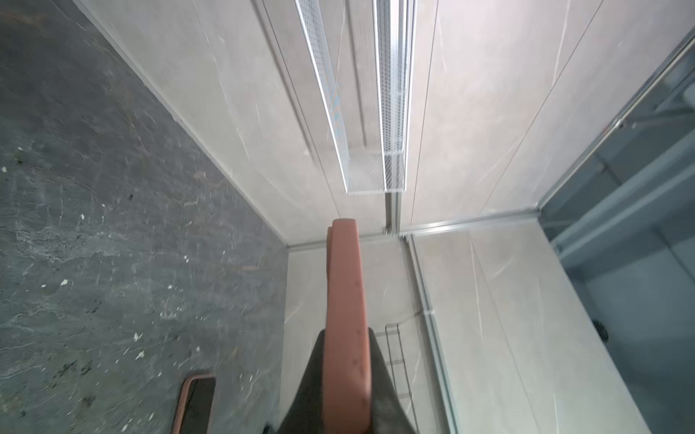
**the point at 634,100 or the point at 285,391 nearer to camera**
The point at 634,100.

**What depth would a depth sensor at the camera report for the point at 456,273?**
853 mm.

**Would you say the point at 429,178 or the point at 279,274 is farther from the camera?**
The point at 279,274.

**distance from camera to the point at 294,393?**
749 mm.

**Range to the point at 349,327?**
69 mm.

